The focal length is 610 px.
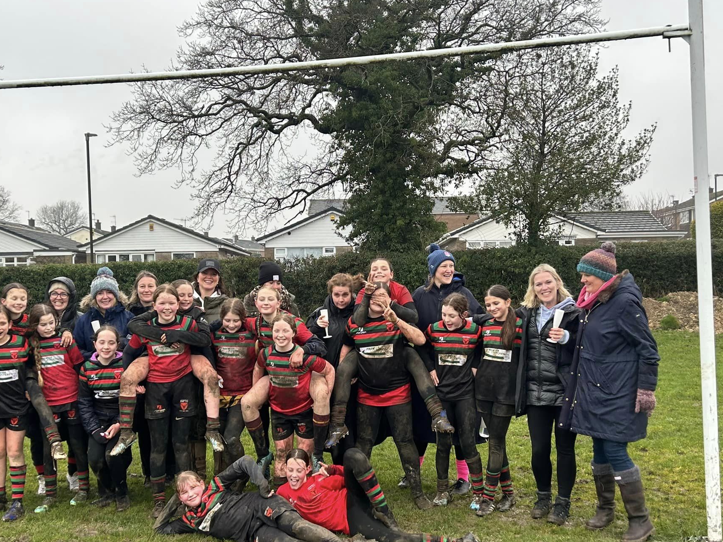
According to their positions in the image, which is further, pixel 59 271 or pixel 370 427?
pixel 59 271

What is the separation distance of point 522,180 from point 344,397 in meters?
13.5

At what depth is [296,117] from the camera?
67.0ft

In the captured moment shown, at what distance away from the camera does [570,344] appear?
4.76 metres

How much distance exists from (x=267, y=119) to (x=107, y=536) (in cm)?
1699

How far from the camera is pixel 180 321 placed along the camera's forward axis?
201 inches

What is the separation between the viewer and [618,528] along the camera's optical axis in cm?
465

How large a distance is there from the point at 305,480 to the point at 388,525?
0.69 meters

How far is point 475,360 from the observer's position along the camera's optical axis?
5178 millimetres

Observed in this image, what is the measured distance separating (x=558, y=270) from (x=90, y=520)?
15412 mm

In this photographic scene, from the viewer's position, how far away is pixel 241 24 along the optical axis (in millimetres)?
20026

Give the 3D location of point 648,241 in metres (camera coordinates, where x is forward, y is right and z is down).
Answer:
(20.58, 9.57, -0.97)

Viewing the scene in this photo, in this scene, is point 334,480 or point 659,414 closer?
point 334,480

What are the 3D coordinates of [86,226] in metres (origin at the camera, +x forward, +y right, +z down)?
(61.90, -28.21, -4.51)

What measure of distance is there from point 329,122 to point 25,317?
50.5 ft

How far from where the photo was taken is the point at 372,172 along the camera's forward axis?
19847 mm

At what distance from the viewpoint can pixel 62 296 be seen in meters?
5.80

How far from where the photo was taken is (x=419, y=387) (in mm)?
5004

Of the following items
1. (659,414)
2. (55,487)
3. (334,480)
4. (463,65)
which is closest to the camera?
(334,480)

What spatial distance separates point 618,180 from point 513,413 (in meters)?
14.1

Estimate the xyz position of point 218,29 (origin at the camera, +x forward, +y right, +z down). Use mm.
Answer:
(19877, -4653, -7845)

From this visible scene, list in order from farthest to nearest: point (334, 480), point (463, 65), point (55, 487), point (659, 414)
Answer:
1. point (463, 65)
2. point (659, 414)
3. point (55, 487)
4. point (334, 480)

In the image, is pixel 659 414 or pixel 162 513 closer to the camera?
pixel 162 513
